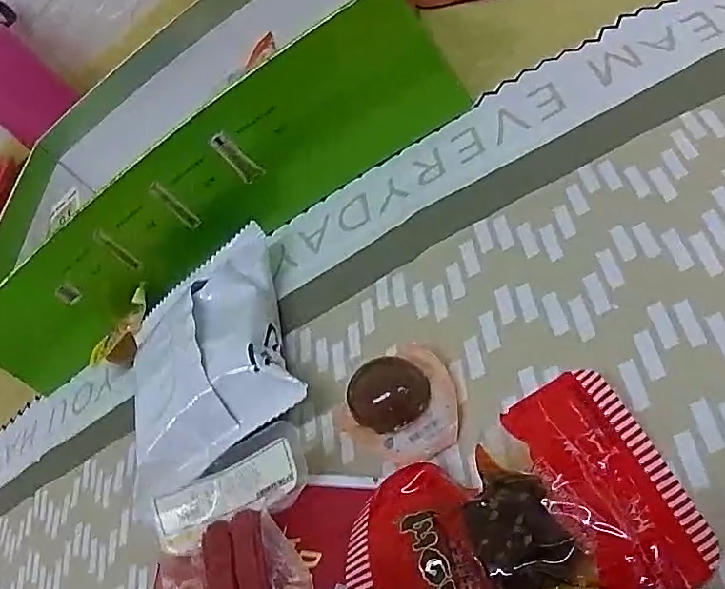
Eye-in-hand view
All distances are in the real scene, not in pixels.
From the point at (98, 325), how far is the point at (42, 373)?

5.0 centimeters.

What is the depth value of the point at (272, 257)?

30.6 centimeters.

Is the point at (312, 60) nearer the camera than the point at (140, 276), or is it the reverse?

The point at (312, 60).

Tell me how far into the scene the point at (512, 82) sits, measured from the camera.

28.3 centimeters.

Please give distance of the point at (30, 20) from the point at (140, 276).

37.6 centimeters.

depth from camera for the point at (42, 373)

35.5 centimeters.

